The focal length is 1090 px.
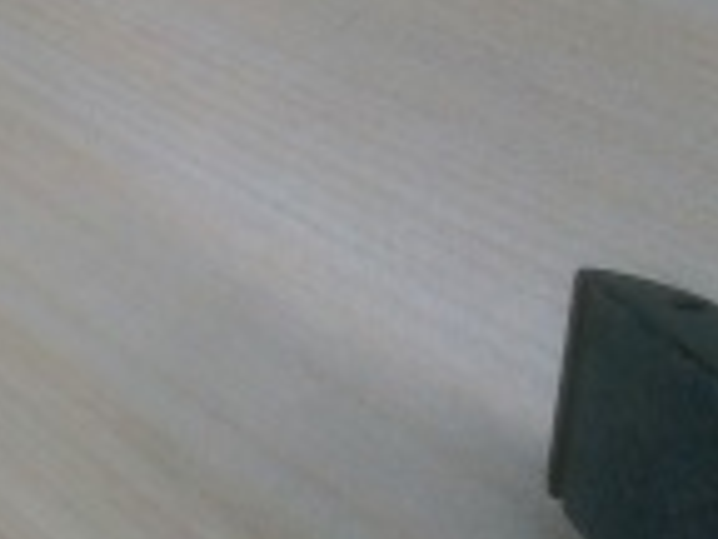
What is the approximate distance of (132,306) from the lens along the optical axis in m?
0.150

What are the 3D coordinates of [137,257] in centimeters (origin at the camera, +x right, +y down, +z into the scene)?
(-3.2, -0.2, 15.3)

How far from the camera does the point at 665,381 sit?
0.089m

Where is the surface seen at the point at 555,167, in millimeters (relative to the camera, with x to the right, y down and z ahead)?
(24, -13, 148)

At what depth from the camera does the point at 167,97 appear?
16.4 cm

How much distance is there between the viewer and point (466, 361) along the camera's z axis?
13.9 centimetres

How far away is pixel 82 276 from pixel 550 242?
64 millimetres

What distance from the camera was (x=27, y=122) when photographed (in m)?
0.167

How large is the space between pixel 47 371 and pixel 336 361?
0.134 feet

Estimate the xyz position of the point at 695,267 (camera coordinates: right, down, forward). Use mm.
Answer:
(39, 0, 140)

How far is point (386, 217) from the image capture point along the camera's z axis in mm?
149

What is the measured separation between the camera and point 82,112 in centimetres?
16.5

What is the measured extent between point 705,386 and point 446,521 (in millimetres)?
54

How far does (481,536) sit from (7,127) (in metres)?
0.095

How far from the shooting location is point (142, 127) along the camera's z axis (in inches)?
6.38

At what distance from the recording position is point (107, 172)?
6.30 inches
